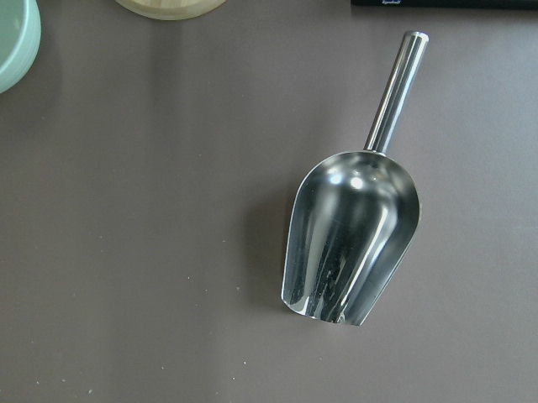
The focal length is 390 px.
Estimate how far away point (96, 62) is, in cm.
34.3
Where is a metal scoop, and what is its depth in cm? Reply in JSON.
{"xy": [354, 244], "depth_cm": 32.2}
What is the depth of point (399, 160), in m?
0.346
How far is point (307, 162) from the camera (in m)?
0.344
